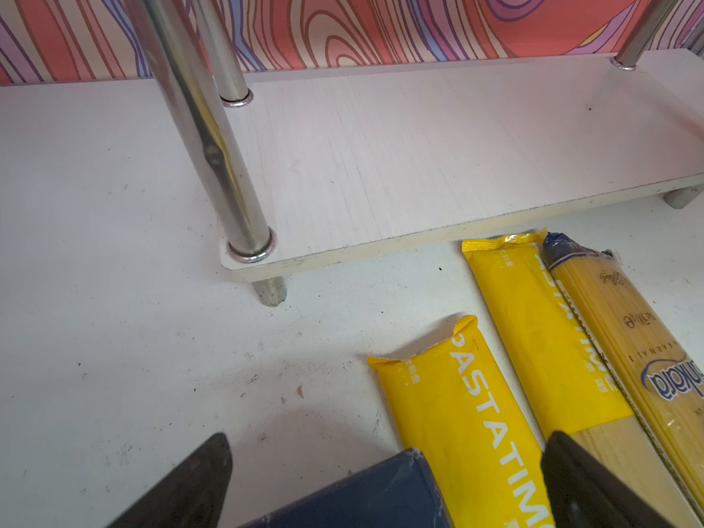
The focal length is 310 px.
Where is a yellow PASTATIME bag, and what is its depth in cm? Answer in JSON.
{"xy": [577, 400], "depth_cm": 21.0}
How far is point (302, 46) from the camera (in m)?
0.454
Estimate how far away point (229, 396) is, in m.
0.220
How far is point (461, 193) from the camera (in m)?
0.250
